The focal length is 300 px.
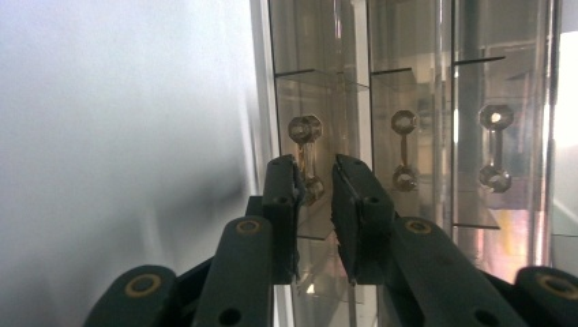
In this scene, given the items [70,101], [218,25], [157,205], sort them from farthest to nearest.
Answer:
[218,25]
[157,205]
[70,101]

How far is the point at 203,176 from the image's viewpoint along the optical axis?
100mm

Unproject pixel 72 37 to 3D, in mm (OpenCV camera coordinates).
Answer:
(-46, -27, 63)

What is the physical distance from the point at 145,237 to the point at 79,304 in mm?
19

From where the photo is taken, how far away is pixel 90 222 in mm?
67

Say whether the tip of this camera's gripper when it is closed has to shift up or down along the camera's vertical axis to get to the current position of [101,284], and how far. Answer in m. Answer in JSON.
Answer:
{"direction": "down", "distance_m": 0.018}

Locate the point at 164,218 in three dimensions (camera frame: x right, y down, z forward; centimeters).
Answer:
(-3.6, 1.6, 8.6)

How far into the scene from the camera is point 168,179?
0.283 ft

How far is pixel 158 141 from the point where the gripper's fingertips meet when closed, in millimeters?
55

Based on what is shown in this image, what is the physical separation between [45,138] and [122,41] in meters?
0.030

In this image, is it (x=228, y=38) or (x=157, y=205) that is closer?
(x=157, y=205)

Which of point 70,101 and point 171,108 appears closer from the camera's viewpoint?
point 70,101

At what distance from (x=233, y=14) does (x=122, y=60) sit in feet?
0.173

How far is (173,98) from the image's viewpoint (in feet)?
0.287

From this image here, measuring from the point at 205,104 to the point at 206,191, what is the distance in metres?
0.029

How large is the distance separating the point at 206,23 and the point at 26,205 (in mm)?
73

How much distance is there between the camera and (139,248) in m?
0.069

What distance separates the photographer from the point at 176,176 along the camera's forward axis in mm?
89

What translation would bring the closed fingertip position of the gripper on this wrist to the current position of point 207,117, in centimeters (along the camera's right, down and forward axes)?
(-3.6, -2.2, -1.2)

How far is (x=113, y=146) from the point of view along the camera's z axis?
72mm

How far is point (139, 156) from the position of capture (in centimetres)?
7.8

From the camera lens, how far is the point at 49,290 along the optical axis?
0.061 m

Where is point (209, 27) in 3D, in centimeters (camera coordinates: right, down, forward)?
(-2.7, -4.6, 10.0)

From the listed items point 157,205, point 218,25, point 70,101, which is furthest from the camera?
point 218,25

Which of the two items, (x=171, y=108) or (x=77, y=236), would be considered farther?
(x=171, y=108)
